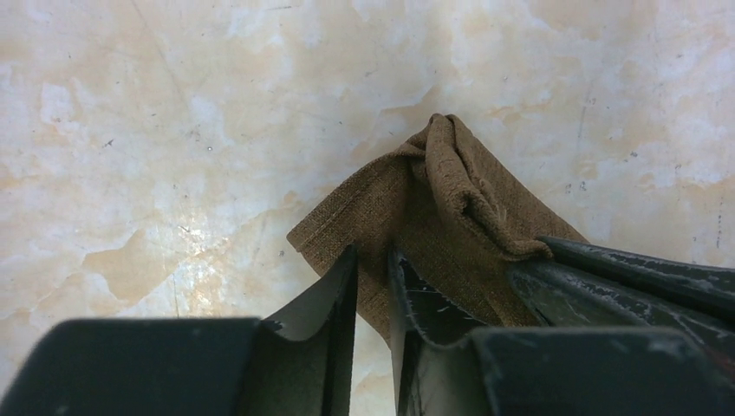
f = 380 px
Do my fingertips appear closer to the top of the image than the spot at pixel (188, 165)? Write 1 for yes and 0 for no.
0
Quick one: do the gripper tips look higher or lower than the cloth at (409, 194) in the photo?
lower
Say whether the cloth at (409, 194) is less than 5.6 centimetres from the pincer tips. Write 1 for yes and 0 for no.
1
